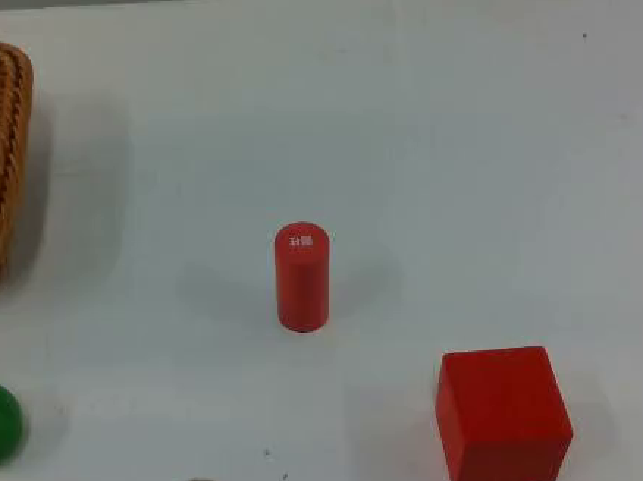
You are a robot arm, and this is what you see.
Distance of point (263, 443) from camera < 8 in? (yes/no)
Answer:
No.
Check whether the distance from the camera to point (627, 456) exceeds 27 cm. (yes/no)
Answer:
Yes.
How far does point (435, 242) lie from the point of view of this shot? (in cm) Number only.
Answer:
54.1
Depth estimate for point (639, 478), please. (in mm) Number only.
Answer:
430
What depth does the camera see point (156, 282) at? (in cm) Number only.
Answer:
52.3
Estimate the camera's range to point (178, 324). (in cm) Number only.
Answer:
50.0
